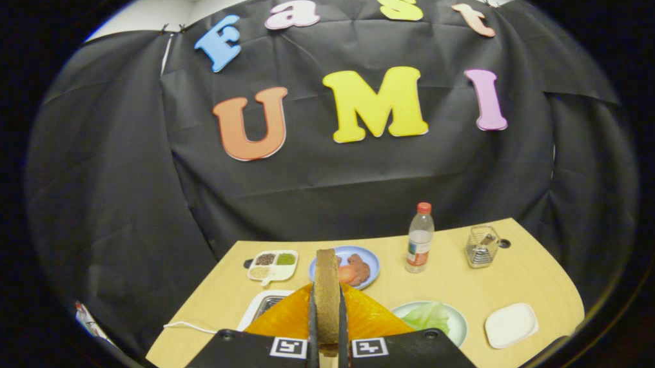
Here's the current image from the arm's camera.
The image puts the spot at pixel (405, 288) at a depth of 44.4cm.
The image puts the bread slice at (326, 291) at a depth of 11.4cm.
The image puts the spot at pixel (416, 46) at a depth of 58.5cm.
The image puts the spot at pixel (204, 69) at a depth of 67.3cm.
